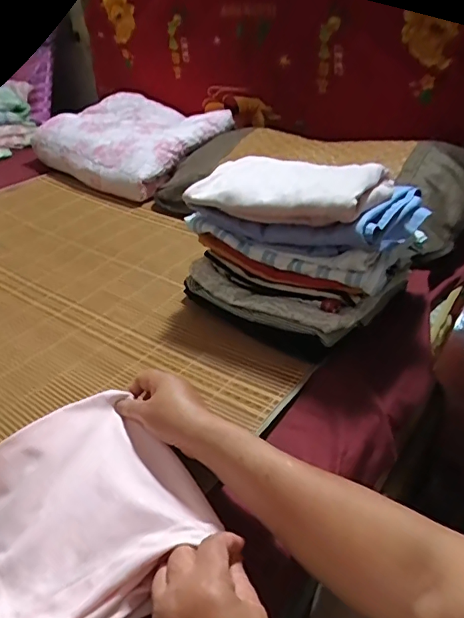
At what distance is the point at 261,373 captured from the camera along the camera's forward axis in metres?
0.641

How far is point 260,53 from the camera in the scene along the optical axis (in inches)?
45.91

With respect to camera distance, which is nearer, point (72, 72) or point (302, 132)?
point (302, 132)

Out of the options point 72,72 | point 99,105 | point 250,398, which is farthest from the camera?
point 72,72

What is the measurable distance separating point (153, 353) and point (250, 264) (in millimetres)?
190

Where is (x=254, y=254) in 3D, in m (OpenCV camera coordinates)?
(0.032, -0.076, 0.688)

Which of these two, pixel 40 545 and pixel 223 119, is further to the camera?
pixel 223 119

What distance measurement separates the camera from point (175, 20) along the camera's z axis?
1242 millimetres

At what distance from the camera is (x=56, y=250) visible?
3.221 ft

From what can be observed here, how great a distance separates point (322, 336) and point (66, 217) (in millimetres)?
764

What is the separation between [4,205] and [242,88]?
0.667m

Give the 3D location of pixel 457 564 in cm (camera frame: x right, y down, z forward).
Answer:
(15.1, 17.1, 32.7)

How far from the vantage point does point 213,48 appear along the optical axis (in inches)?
48.43

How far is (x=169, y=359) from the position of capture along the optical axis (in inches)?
27.13

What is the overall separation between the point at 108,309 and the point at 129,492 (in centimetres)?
40.4

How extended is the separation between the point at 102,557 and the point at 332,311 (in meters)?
0.380

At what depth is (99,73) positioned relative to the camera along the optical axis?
1.548 m

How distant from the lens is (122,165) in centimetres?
113.9

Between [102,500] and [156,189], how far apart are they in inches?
32.50

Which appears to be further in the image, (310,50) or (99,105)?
(99,105)

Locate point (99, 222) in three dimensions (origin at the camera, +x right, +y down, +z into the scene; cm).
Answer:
(-30.1, -19.5, 110.8)

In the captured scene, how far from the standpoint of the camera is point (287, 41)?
1.108 m

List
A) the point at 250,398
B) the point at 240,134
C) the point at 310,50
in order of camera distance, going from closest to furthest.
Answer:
1. the point at 250,398
2. the point at 310,50
3. the point at 240,134
